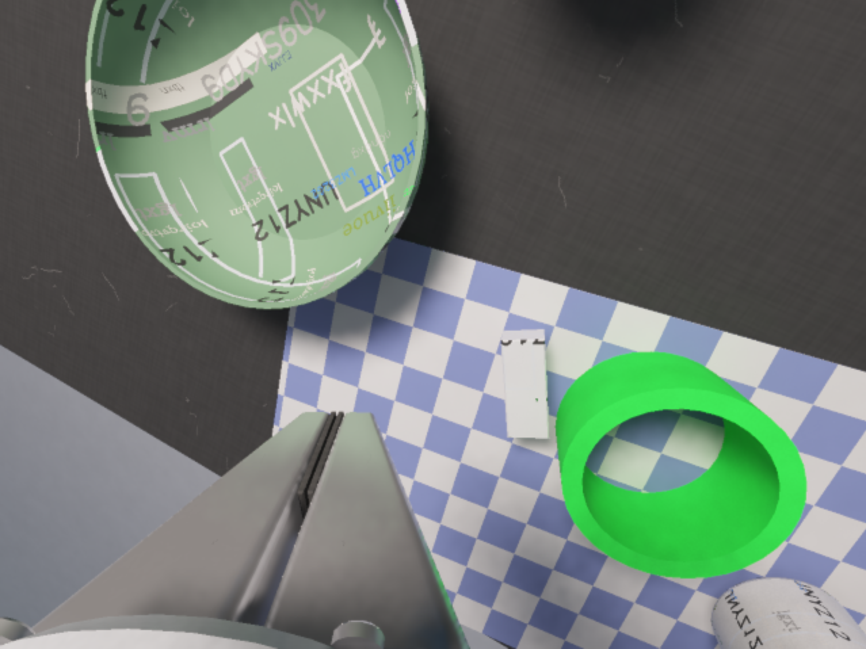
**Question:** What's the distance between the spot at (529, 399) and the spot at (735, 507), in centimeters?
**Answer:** approximately 11 centimeters

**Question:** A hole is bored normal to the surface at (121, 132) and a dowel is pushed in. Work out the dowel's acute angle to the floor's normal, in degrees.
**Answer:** approximately 74 degrees

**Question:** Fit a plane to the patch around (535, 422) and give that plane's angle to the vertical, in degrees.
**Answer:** approximately 90 degrees

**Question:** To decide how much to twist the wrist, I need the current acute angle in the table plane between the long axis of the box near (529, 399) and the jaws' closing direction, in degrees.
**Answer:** approximately 84 degrees

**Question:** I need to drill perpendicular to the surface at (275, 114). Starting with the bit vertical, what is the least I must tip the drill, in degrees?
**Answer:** approximately 0 degrees

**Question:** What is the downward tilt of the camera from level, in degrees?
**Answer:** approximately 70 degrees

